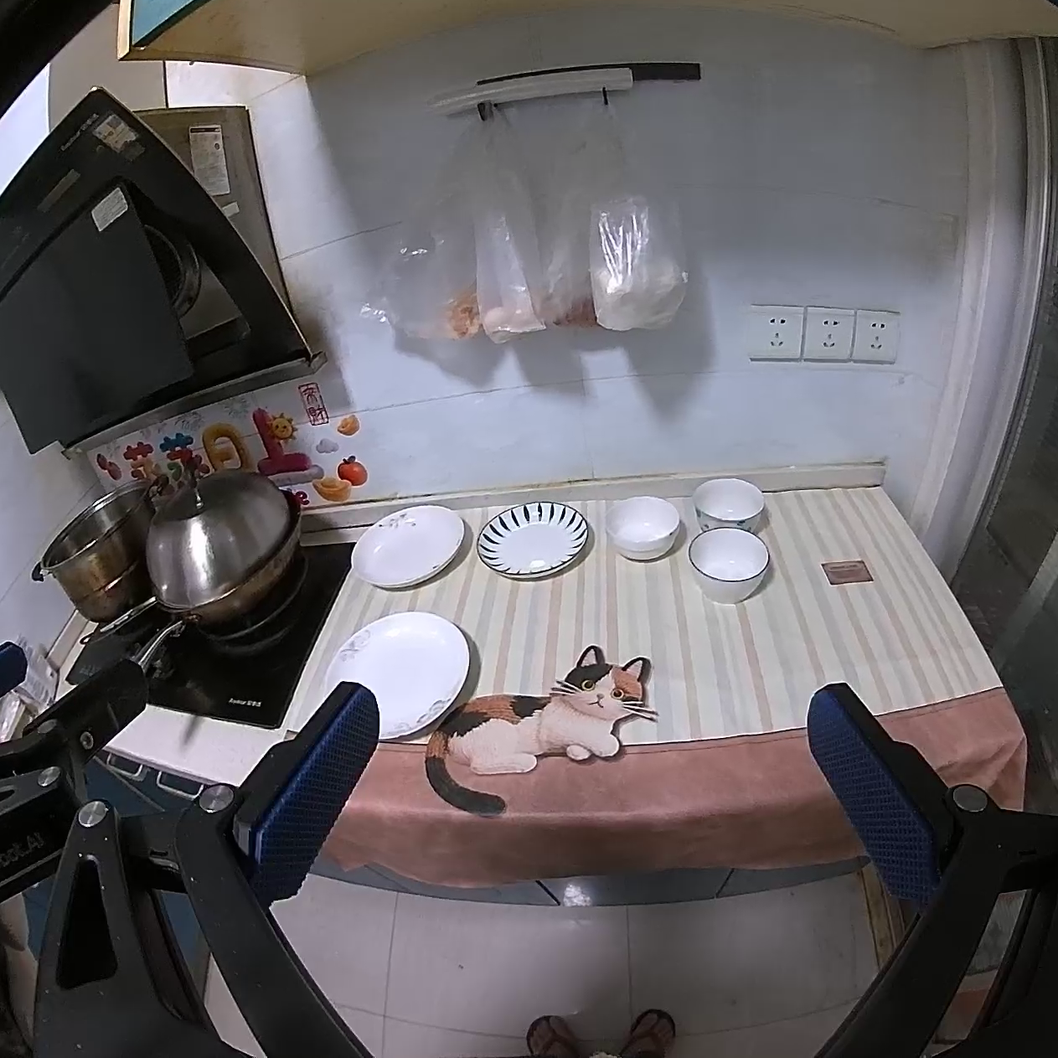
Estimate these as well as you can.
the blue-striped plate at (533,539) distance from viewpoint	33.0 in
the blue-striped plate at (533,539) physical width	7.3 in
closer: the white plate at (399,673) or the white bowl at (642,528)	the white plate
